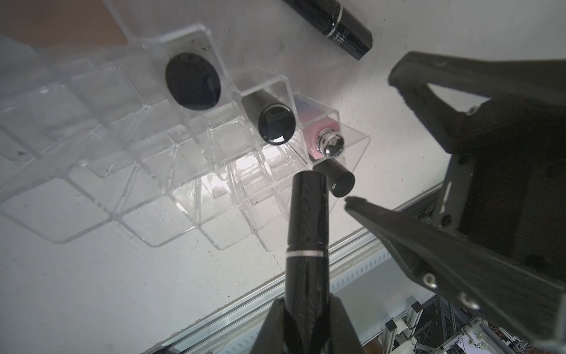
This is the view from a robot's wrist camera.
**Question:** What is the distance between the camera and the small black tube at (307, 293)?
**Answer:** Around 8.4 cm

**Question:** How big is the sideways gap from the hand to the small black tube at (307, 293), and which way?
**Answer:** Right 0.3 cm

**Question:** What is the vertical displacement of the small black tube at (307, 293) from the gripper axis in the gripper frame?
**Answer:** Up 1.4 cm

